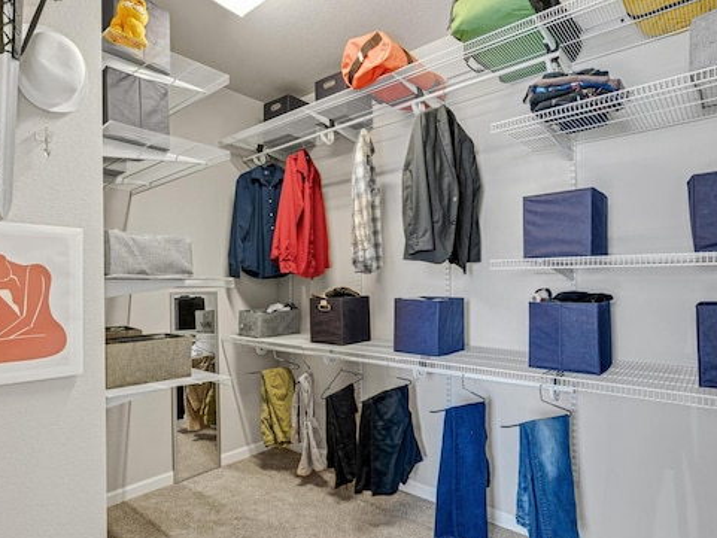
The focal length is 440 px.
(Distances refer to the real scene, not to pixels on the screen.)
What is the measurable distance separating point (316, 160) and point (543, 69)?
1.63 metres

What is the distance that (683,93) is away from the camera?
1635 millimetres

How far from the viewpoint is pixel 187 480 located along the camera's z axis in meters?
2.77

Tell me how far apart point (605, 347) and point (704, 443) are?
534 mm

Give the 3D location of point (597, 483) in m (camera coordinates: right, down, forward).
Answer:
(1.09, 0.98, 1.97)

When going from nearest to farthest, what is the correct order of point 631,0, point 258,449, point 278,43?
point 631,0
point 278,43
point 258,449

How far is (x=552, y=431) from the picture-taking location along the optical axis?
6.12 ft

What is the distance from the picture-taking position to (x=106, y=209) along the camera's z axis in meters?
2.56

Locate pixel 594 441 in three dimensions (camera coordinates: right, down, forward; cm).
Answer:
(108, 80, 199)

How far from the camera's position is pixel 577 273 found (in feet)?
6.67

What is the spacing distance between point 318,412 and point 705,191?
2558mm

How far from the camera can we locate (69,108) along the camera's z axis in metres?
1.31

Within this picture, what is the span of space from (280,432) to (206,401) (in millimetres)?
554

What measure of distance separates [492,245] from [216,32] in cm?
192

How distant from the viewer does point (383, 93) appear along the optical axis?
237 centimetres

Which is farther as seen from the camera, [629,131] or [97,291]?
[629,131]

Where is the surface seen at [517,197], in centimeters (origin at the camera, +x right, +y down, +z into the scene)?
(82, -36, 225)

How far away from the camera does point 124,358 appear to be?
175cm

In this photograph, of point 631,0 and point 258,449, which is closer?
point 631,0

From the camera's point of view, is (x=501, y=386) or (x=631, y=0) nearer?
(x=631, y=0)

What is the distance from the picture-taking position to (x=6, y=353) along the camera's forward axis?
3.82 ft

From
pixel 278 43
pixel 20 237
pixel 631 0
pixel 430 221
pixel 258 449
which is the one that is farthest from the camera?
pixel 258 449

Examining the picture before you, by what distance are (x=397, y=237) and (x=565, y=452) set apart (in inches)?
58.1
